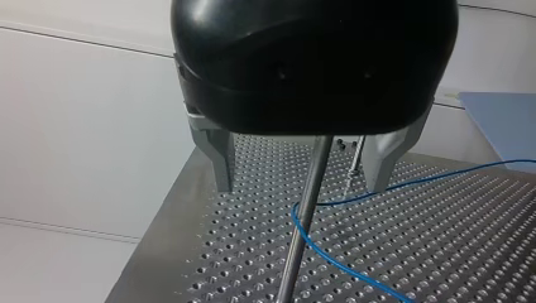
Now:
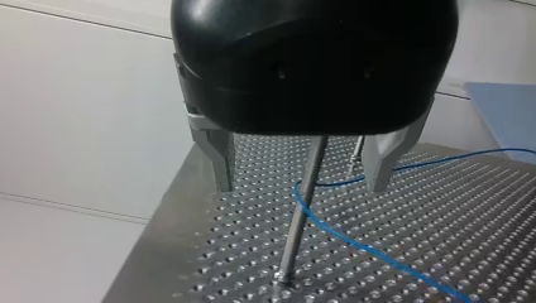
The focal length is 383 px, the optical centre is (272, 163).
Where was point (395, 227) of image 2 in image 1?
[397, 246]
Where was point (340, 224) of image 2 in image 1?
[340, 244]
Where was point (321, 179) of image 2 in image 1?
[319, 196]
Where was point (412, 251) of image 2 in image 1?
[416, 272]
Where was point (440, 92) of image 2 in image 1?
[435, 103]
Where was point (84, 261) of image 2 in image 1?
[78, 284]
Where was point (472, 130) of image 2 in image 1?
[469, 140]
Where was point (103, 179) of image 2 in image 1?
[97, 199]
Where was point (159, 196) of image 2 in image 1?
[155, 214]
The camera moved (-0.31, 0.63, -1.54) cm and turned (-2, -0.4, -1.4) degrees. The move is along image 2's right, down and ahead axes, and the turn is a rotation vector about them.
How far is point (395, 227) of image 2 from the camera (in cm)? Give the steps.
In image 1: (397, 246)
Lens distortion: small
Without the rotation = (397, 246) rotated by (2, 0.4, 1.4) degrees = (397, 235)
Shift in y = 235 - 227 = 8 px, too small to triangulate
Depth by eye ≈ 44.8 cm
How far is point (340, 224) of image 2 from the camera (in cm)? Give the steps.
In image 1: (340, 244)
Lens distortion: small
Without the rotation = (340, 244) rotated by (2, 0.4, 1.4) degrees = (340, 232)
Shift in y = 232 - 224 = 8 px, too small to triangulate
Depth by eye ≈ 43.2 cm
